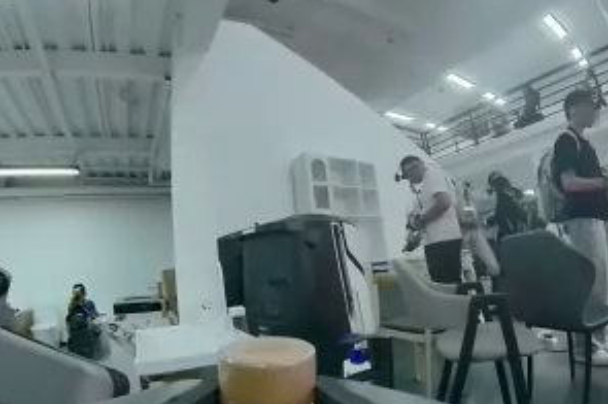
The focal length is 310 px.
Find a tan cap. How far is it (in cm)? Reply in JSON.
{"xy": [271, 372], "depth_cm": 9.4}
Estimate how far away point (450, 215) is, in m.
2.113
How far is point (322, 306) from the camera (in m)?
1.611
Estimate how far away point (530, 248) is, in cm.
104.1
